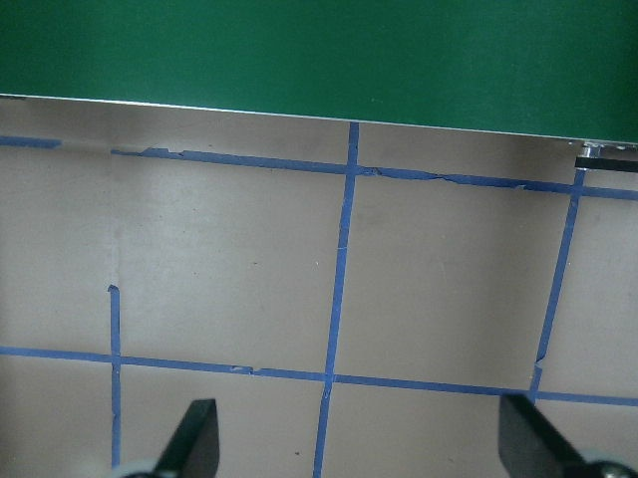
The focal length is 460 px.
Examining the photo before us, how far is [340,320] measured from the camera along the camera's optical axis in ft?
1.704

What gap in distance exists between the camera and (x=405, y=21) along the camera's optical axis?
0.386 m

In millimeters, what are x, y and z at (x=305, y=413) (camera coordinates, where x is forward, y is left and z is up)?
(546, 18, -206)

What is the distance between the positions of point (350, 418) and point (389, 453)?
6.7cm

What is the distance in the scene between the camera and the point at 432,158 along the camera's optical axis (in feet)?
1.572

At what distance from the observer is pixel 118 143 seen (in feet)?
1.570

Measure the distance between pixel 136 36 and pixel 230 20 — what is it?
0.268ft

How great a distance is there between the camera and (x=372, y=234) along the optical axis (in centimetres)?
49.8

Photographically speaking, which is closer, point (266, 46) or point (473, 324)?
point (266, 46)

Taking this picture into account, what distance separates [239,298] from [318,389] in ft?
0.467

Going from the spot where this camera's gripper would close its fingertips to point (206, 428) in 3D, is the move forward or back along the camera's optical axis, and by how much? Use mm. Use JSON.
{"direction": "back", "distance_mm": 28}

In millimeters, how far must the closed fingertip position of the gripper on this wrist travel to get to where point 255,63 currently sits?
320

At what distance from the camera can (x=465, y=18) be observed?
0.385 metres

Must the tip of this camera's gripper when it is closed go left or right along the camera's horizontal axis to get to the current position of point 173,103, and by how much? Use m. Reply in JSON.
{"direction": "left", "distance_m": 0.139}

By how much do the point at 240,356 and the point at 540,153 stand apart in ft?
1.283

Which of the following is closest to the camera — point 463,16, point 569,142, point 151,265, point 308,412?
point 463,16

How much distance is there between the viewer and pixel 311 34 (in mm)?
389

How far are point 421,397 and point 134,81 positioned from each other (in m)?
0.447

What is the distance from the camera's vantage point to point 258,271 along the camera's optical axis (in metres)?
0.508

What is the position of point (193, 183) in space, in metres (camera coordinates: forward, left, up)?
(0.487, 0.134, 0.058)

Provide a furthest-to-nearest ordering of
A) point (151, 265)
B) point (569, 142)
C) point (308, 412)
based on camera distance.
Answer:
1. point (308, 412)
2. point (151, 265)
3. point (569, 142)

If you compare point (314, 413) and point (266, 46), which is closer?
point (266, 46)

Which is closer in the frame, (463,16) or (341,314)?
(463,16)

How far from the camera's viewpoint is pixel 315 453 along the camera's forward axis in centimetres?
55.7

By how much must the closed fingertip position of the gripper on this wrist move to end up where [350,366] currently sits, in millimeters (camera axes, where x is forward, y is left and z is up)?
(372, -22, -89)

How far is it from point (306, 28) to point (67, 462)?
1.865 feet

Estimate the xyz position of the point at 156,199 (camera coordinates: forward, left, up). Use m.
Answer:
(0.491, 0.175, 0.042)
